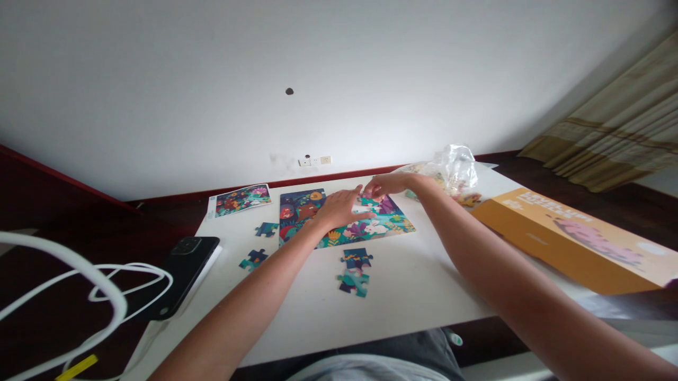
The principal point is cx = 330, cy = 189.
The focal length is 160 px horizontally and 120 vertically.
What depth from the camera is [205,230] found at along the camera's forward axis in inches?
16.62

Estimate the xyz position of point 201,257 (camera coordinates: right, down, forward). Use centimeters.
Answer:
(-25.0, 17.4, 31.8)

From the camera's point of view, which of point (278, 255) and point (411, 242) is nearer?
point (278, 255)

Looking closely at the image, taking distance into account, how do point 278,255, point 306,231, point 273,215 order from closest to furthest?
point 278,255, point 306,231, point 273,215

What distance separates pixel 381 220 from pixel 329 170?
1.083 m

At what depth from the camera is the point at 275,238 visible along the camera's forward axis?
383 millimetres

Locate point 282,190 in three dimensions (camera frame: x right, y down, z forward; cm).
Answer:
(-15.0, 0.3, 52.1)

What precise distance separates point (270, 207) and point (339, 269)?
0.273 meters

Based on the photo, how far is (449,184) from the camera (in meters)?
0.392

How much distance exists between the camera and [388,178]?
35.6cm

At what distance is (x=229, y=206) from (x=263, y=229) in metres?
0.165

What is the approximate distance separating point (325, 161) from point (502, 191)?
1.088 metres

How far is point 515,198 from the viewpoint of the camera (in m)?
0.358

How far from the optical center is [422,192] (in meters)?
0.303

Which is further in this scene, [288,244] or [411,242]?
[411,242]

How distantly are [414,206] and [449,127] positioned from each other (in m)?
1.328

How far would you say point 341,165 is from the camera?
141.9cm

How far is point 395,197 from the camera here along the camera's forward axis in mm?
460

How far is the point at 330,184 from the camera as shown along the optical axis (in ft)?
1.713

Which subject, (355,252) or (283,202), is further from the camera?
(283,202)

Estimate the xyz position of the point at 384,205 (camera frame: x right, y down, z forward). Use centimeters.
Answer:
(14.6, 5.7, 43.7)

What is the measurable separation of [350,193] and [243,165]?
1.940 metres

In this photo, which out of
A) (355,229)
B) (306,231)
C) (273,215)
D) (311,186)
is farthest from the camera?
(311,186)
